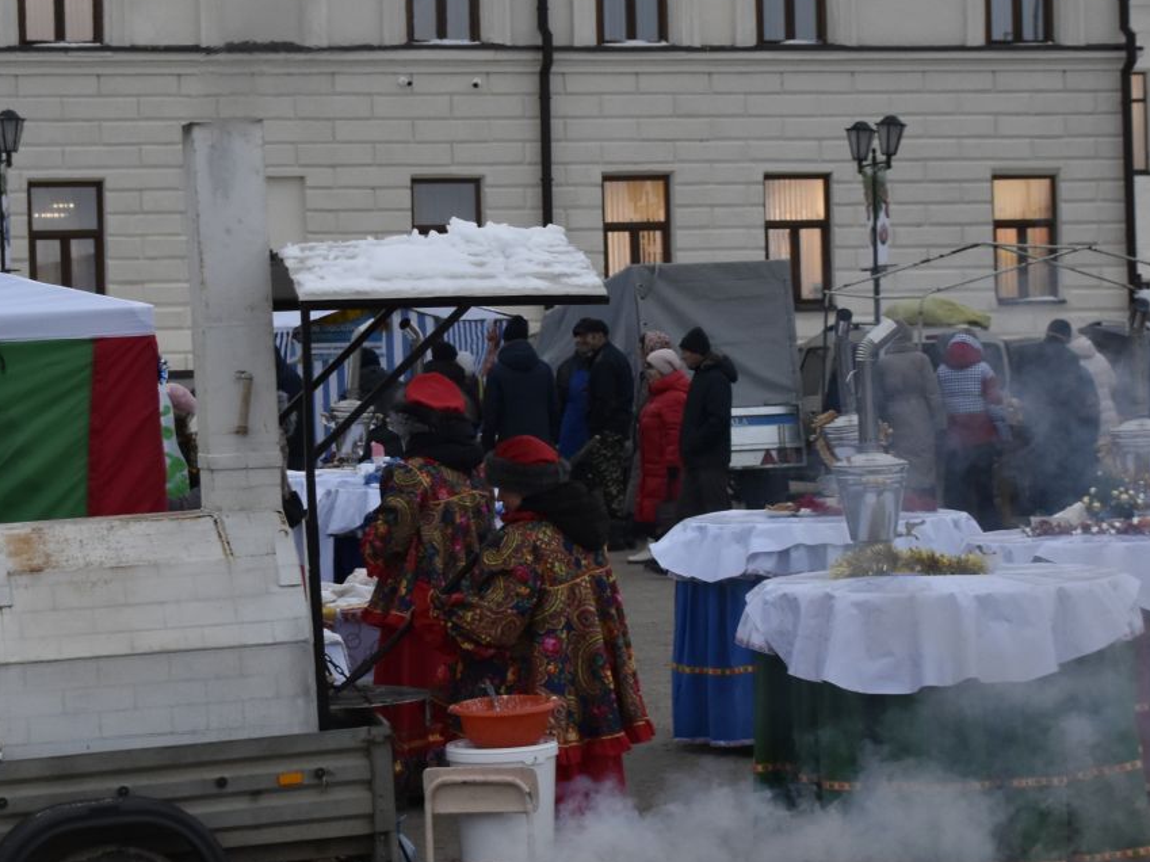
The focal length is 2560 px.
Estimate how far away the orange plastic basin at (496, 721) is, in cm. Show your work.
Edges: (450, 710), (557, 704)
Actual size ≈ 30.9 cm
Apparent size = √((557 − 450)² + (710 − 704)²) = 107 px
Depth = focal length × actual size / apparent size = 2560 × 30.9 / 107 = 739.3 cm
